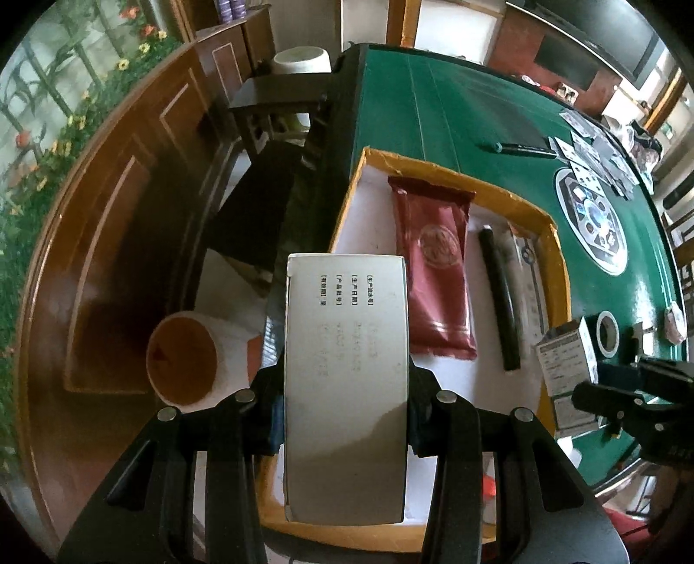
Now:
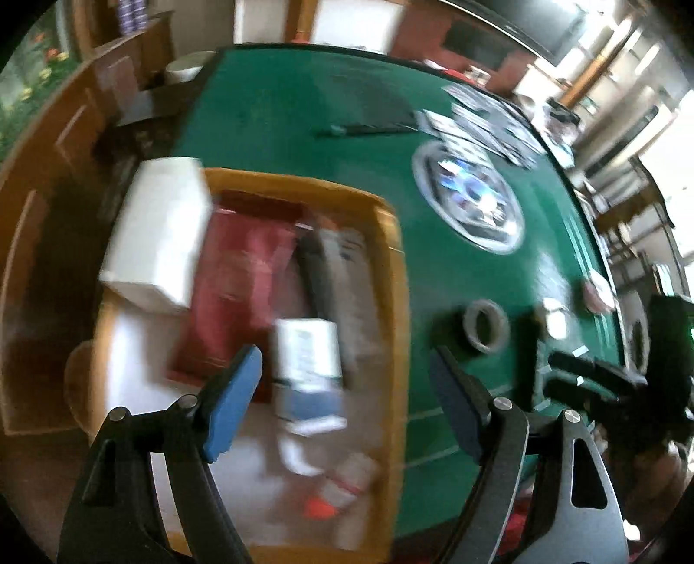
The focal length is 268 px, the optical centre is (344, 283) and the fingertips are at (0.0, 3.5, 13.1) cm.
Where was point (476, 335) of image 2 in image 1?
[600, 342]
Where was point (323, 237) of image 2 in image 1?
[512, 242]
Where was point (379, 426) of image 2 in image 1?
[543, 407]
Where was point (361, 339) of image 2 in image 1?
[538, 331]
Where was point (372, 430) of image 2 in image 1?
[539, 409]
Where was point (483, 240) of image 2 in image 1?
[602, 261]
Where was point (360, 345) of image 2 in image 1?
[537, 335]
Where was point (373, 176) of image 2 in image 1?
[530, 194]
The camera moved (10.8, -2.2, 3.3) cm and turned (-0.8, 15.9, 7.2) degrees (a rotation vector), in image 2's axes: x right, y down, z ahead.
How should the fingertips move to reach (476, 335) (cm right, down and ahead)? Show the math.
Same point in image 1: (600, 342)
Lens distortion: too large to triangulate
Depth by eye ≈ 24.9 cm
Right of the camera ≈ 13.6 cm
Down from the camera ≈ 5.4 cm
From the fingertips = (right, down, depth) − fingertips = (13.6, 5.4, 24.9) − (0.0, 3.5, 13.1) = (13.6, 1.9, 11.8) cm
If I closed now, would that point be between the fingertips? no
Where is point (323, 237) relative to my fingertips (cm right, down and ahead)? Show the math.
Same point in image 1: (512, 242)
Lens distortion: too large to triangulate
Depth by eye ≈ 23.1 cm
Right of the camera = (x − centre x) × depth ÷ focal length = (323 − 344) × 23.1 ÷ 268 = -1.8 cm
Down from the camera = (y − centre y) × depth ÷ focal length = (237 − 283) × 23.1 ÷ 268 = -4.0 cm
From the fingertips = (right, down, depth) − fingertips = (-1.8, -4.0, 23.1) − (0.0, 3.5, 13.1) = (-1.8, -7.5, 10.0) cm
If I closed now, would that point be between the fingertips? no
